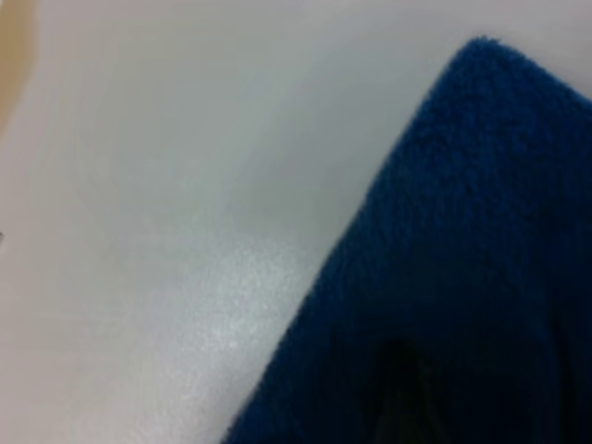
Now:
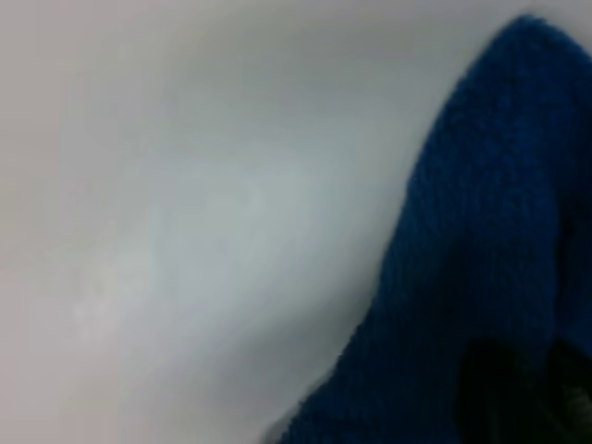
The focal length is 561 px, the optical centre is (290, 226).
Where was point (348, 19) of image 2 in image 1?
out of view
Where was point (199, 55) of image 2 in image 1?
out of view
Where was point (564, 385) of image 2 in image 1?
on the gripper
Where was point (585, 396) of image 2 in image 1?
on the gripper
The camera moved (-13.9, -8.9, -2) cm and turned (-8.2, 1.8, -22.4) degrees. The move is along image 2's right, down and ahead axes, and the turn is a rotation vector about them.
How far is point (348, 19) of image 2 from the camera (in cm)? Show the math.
In image 1: out of view, so can't triangulate
Depth by eye ~ 12.3 cm
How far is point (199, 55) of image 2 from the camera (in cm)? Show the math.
In image 1: out of view, so can't triangulate
Depth by eye ~ 12.3 cm
